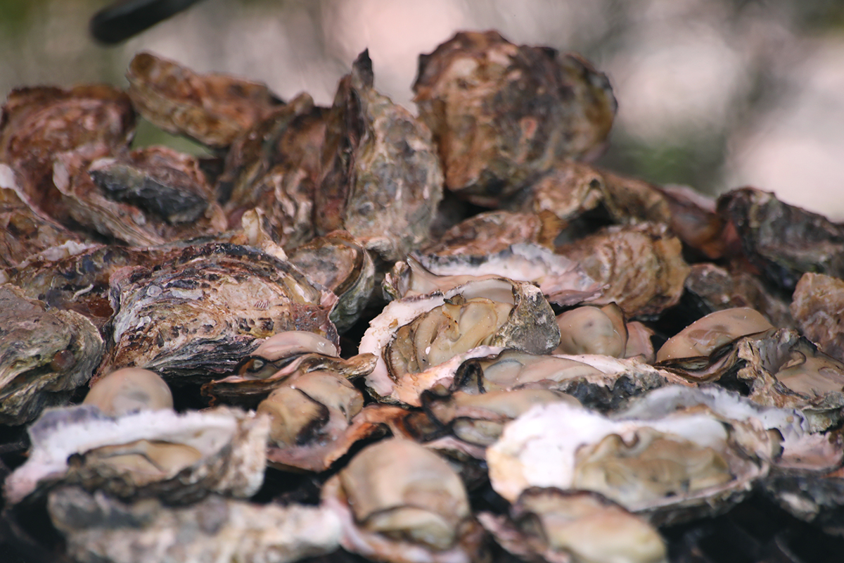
distance from the brown shell near (209, 310) to the oyster near (631, 461) is roughly 16.9 cm
The depth of the brown shell near (209, 310) is 32.1 cm.
As far as I can tell, the oyster near (631, 461) is 24.4 cm from the camera.
From the lens, point (826, 235) is about 40.4 cm away.
Point (657, 263) lies at roughly 39.6 cm from the camera.
Of point (410, 358) and point (117, 421), the one with the larger depth is point (410, 358).
